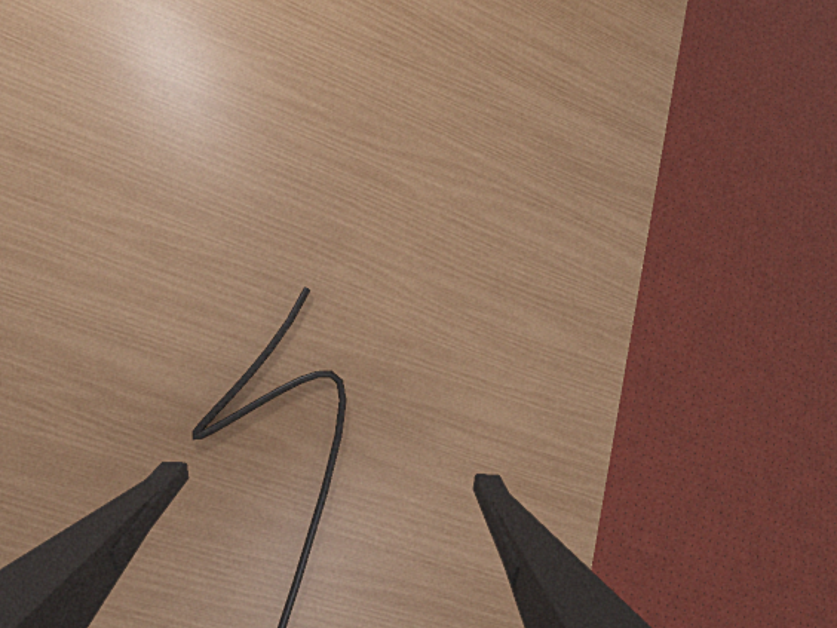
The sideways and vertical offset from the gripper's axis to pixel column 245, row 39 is 7.3 cm left and 20.9 cm up.
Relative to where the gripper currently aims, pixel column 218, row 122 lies 8.6 cm left and 15.1 cm up.
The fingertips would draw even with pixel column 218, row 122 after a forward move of 16.4 cm.
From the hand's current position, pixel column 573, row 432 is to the right.
